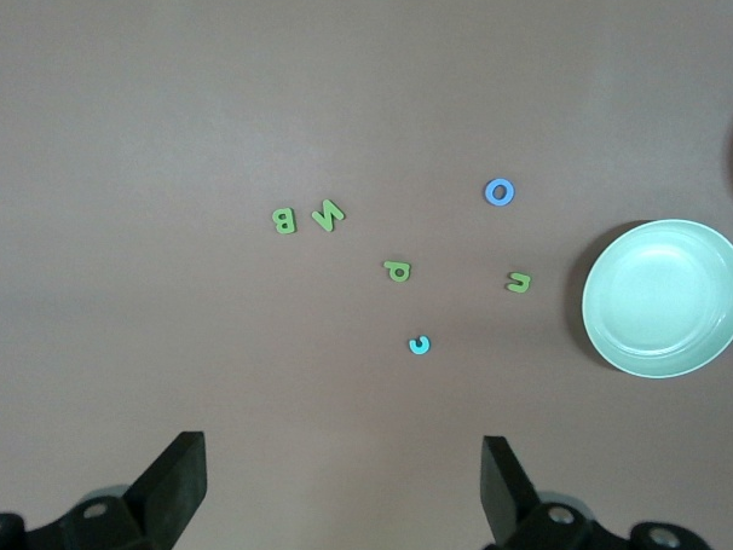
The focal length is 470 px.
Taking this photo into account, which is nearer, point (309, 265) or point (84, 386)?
point (309, 265)

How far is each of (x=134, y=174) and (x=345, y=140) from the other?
27.3 centimetres

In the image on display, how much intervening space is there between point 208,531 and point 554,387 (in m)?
0.536

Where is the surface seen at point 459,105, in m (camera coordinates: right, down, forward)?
(0.112, -0.204, 0.565)

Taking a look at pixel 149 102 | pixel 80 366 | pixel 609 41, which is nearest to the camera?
pixel 609 41

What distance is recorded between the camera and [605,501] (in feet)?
2.083

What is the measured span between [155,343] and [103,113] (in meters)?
0.304

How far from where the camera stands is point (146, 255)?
0.618m

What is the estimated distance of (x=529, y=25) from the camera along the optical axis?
0.545m

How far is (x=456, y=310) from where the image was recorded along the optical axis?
0.605 metres

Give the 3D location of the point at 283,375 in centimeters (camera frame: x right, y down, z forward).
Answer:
(-11.2, 13.6, 63.4)

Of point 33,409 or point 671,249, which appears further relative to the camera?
point 33,409

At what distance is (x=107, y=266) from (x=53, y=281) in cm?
7.9

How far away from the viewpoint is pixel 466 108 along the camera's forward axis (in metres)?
0.565

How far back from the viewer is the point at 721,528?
631 mm

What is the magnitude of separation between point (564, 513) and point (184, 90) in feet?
2.023

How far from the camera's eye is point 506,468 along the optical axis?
12.5 centimetres

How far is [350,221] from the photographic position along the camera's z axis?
59.6cm

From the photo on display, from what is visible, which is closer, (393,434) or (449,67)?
(449,67)

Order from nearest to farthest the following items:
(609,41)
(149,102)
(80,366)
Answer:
(609,41) → (149,102) → (80,366)

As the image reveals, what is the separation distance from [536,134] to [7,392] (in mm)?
795

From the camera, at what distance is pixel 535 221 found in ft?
1.907

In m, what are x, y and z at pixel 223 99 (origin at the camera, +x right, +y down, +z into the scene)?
(-0.176, -0.216, 0.580)
